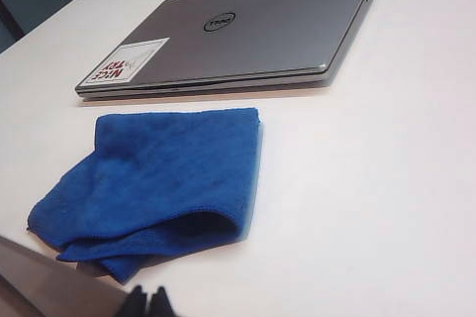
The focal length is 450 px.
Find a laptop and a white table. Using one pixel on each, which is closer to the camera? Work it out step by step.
Laptop: pixel (266, 28), depth ≈ 45.4 cm
White table: pixel (385, 181), depth ≈ 26.7 cm
Compare the depths: 26.7 < 45.4
Closer to the camera: white table
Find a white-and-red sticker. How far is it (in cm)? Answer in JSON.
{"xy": [125, 62], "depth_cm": 54.8}
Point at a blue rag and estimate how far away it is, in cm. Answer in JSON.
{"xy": [162, 181], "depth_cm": 33.5}
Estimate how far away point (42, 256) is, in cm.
35.8
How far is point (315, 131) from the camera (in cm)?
33.0
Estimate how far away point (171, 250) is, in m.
0.29
